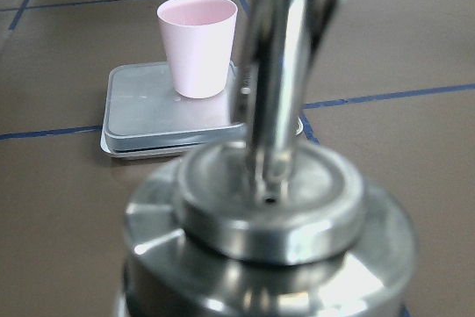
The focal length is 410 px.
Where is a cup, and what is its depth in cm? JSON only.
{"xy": [200, 13], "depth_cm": 42.0}
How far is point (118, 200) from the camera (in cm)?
37.9
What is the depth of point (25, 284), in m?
0.318
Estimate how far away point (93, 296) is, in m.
0.307
